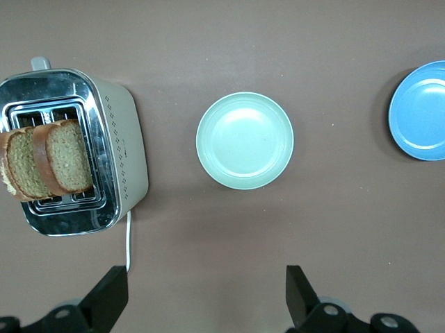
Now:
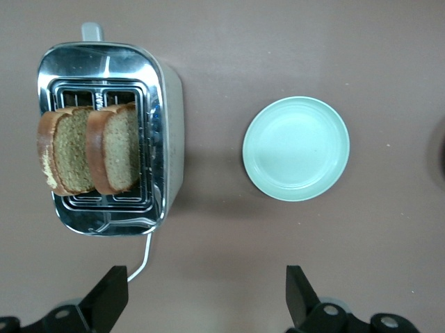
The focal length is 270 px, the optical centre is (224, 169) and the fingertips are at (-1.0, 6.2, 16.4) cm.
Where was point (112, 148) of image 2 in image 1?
[59, 155]
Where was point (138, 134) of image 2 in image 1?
[84, 142]
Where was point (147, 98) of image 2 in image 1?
[87, 110]
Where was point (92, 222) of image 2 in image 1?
[57, 224]
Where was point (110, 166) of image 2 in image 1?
[58, 170]
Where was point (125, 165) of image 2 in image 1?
[77, 169]
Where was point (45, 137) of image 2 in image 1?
[0, 151]
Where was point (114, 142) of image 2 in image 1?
[61, 150]
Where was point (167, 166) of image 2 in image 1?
[113, 166]
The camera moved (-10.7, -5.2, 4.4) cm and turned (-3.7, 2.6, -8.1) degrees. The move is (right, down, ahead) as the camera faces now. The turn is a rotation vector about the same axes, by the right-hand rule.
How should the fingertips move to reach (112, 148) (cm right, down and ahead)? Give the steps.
In image 1: (59, 155)
Lens distortion: small
Without the rotation = (59, 155) rotated by (3.7, -2.6, 8.1) degrees = (45, 112)
Parallax in x = 45 − 112 = -67 px
Pixels from centre = 45 − 224 = -179 px
Depth = (focal length × move right − pixels from centre × move ahead) ÷ parallax = (270 × (-10.7) − (-179) × 4.4) ÷ (-67) = (-2889 − (-787.6)) ÷ (-67) = -2101.4 ÷ (-67) = 31.4 cm
Right of the camera = (x − centre x) × depth ÷ focal length = (112 − 224) × 31.4 ÷ 270 = -13.0 cm
Down from the camera = (y − centre y) × depth ÷ focal length = (148 − 169) × 31.4 ÷ 270 = -2.4 cm
From the fingertips = (right, down, depth) − fingertips = (-13.0, -2.4, 31.4) − (-1.0, 6.2, 16.4) = (-12.0, -8.6, 15.0) cm
Would closing now pinch that exact spot? no
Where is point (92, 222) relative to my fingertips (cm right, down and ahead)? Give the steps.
In image 1: (57, 224)
Lens distortion: small
Without the rotation = (57, 224) rotated by (3.7, -2.6, 8.1) degrees = (36, 182)
Parallax in x = 36 − 92 = -56 px
Pixels from centre = 36 − 224 = -188 px
Depth = (focal length × move right − pixels from centre × move ahead) ÷ parallax = (270 × (-10.7) − (-188) × 4.4) ÷ (-56) = (-2889 − (-827.2)) ÷ (-56) = -2061.8 ÷ (-56) = 36.8 cm
Right of the camera ≈ -18.2 cm
Down from the camera ≈ 7.3 cm
From the fingertips = (right, down, depth) − fingertips = (-18.2, 7.3, 36.8) − (-1.0, 6.2, 16.4) = (-17.2, 1.1, 20.4) cm
Would closing now pinch that exact spot? no
